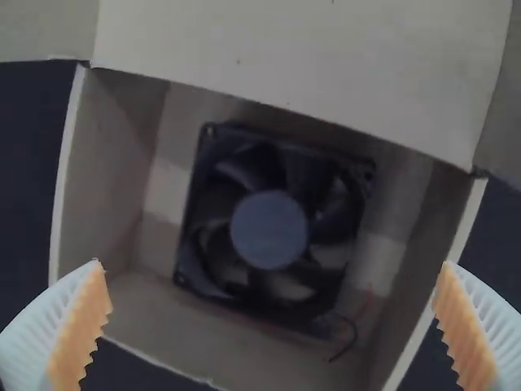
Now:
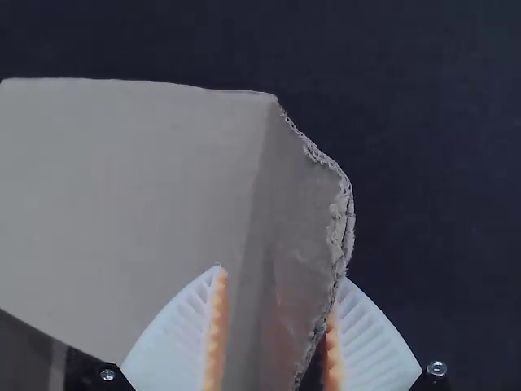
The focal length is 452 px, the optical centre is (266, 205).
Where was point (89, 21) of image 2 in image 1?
out of view
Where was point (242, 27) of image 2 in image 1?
out of view
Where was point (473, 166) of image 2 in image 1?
out of view
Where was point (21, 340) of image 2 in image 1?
[123, 133]
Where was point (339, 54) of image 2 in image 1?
out of view
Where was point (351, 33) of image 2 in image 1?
out of view
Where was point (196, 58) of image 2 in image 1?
out of view
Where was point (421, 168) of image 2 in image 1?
out of view
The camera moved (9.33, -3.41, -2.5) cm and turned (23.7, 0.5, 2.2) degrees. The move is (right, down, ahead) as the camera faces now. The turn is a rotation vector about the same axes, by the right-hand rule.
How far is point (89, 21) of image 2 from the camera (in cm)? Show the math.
Same point in image 1: out of view, so can't triangulate
Depth ~ 37.0 cm
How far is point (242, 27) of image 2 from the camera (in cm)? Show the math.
Same point in image 1: out of view, so can't triangulate
Depth ~ 32.5 cm
